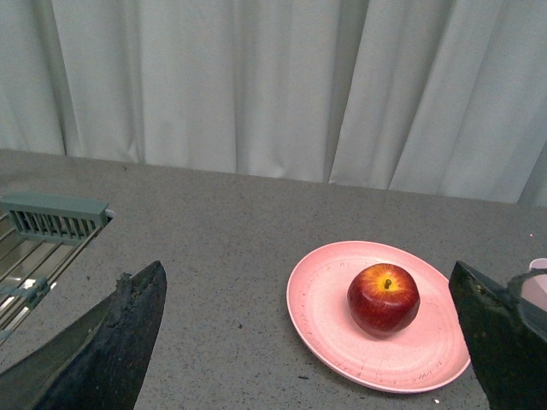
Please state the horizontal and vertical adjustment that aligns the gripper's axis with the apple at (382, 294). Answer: 11.2 centimetres to the right and 20.3 centimetres down.
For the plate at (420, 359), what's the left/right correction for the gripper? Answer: 16.0 centimetres to the right.
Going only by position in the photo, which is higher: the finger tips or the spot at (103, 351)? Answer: The finger tips.
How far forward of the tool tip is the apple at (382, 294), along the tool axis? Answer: 20.1 centimetres.
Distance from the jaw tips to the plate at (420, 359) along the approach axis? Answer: 17.1 centimetres.
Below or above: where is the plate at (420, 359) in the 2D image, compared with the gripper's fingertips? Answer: Below.
